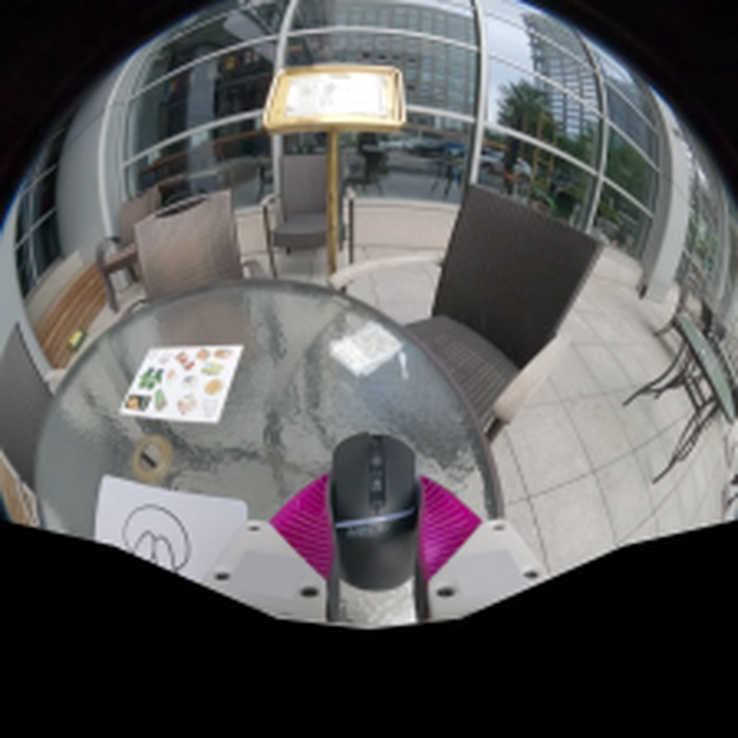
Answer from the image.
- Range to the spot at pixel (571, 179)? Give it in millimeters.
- about 2055 millimeters
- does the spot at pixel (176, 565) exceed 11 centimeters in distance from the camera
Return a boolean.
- true
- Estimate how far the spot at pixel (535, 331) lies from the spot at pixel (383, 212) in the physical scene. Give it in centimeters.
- about 212.1 centimeters
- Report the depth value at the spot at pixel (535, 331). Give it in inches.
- about 32.8 inches
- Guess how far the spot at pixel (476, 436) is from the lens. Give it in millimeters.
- about 350 millimeters
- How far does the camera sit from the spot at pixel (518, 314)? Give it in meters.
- about 0.869 meters
